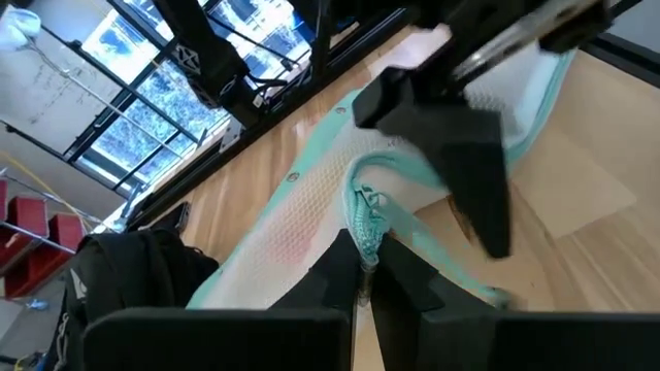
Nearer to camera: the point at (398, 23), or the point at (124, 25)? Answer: the point at (398, 23)
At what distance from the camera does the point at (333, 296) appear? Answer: roughly 64 mm
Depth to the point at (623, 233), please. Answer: roughly 171 mm
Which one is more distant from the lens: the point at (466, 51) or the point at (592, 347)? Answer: the point at (466, 51)
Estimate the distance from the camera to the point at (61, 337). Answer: roughly 362 mm
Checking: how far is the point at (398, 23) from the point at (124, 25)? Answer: roughly 3009 mm
